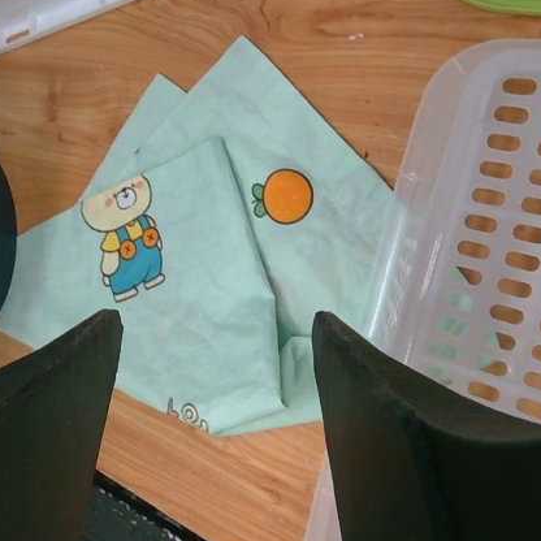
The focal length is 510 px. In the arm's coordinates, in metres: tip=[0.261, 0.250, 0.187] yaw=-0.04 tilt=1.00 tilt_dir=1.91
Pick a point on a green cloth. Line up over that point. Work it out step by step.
Green cloth: at (202, 275)
Where the gripper would land: (368, 300)
Error right in the picture ~ -0.114 m
Error up in the picture ~ 0.015 m
Picture right, in the arm's axes = (cos(yaw), sin(yaw)) = (cos(-0.04), sin(-0.04)) = (0.999, -0.040)
Picture up, in the arm's axes = (-sin(yaw), cos(yaw)) = (0.040, 0.999)
Move = error right * picture right + error up * picture up = -0.114 * (0.999, -0.040) + 0.015 * (0.040, 0.999) = (-0.113, 0.020) m
Target = tip + move = (0.261, 0.250) + (-0.113, 0.020) = (0.148, 0.270) m
Length of the move = sqrt((-0.113)**2 + 0.020**2) = 0.115 m
Lined up already (within 0.02 m)? 0.115 >= 0.02, so no
